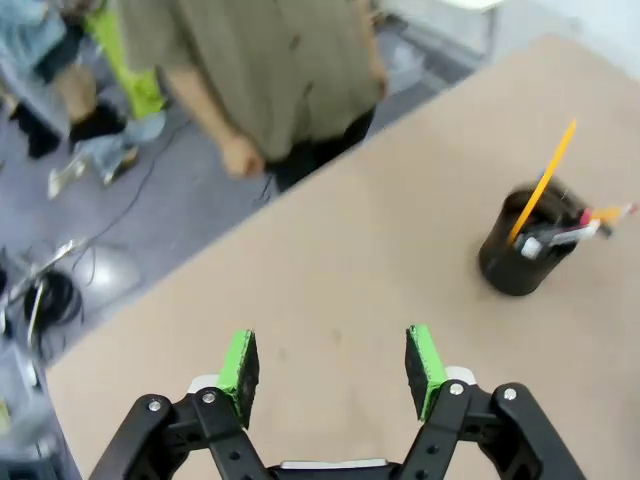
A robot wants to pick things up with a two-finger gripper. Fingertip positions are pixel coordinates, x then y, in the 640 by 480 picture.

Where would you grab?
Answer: [[534, 173], [586, 248]]

